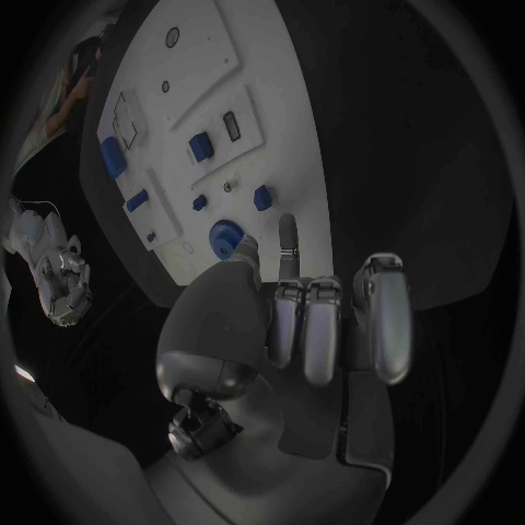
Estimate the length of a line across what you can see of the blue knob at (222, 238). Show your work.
Physical span ≈ 4.3 cm
Opposite edges: (214, 251), (233, 223)
Apparent span = √((233 − 214)² + (251 − 223)²) = 34 px
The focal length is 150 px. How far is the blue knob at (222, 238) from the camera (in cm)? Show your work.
Distance from the camera = focal length × physical span ÷ apparent span = 150 × 4.3 ÷ 34 = 19.0 cm
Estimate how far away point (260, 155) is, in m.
0.138
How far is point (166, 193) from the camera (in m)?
0.193
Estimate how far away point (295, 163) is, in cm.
13.4
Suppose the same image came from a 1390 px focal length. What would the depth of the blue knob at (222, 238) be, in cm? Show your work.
Distance from the camera = focal length × physical span ÷ apparent span = 1390 × 4.3 ÷ 34 = 175.8 cm
